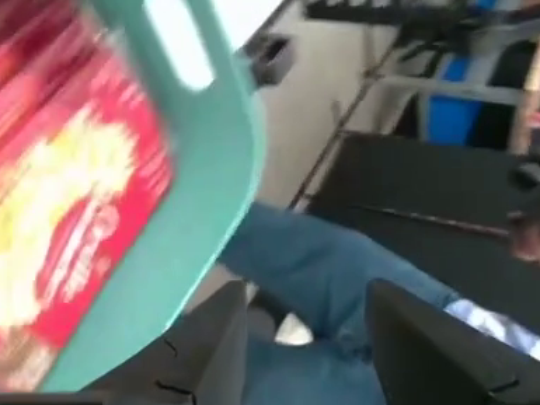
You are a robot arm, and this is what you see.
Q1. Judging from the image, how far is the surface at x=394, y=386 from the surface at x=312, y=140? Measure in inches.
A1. 95.7 inches

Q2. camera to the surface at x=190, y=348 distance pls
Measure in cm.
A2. 6.9 centimeters

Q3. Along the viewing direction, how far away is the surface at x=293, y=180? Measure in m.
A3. 2.427 meters

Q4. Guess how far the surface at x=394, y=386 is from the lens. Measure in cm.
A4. 8.6 centimeters

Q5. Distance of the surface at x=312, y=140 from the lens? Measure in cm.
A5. 248.0 centimeters

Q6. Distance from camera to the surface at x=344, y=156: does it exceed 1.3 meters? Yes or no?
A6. yes

